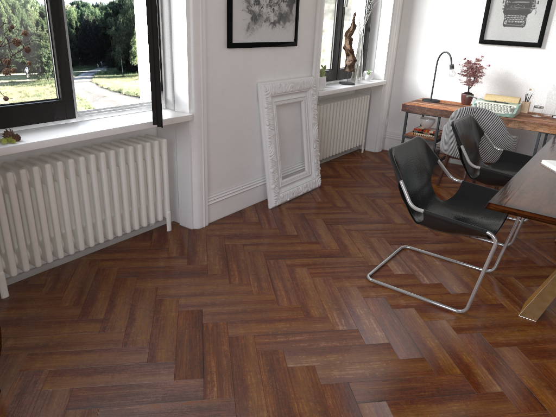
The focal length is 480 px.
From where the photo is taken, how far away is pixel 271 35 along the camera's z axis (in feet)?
12.8

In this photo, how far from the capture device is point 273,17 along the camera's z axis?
3863 mm

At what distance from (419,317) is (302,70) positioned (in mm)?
2597

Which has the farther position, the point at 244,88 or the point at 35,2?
the point at 244,88

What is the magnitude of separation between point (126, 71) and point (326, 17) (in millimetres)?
3180

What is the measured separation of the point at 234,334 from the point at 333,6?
12.7 feet

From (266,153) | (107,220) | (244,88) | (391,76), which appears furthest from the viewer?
(391,76)

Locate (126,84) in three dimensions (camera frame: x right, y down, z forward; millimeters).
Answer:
(-2154, -1903, 6834)

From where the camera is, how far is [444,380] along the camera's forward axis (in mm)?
2300

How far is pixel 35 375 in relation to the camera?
87.1 inches

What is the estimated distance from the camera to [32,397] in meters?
2.09

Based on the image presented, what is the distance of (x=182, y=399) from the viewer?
2117 millimetres

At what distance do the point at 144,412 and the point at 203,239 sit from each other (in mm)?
1707

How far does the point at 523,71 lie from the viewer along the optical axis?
5.20 meters

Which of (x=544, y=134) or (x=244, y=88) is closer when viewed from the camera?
(x=244, y=88)

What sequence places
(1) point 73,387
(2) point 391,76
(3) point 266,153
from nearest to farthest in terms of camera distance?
(1) point 73,387
(3) point 266,153
(2) point 391,76

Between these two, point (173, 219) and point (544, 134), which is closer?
point (173, 219)

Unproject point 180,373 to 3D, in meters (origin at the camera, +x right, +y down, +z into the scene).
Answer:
(-0.46, 0.73, 2.27)

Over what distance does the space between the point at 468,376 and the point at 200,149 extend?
232 cm

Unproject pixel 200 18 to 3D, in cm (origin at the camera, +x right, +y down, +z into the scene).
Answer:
(-52, -135, 323)

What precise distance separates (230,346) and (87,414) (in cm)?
74

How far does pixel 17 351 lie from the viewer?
236 centimetres

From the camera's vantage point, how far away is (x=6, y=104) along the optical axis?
2669 millimetres
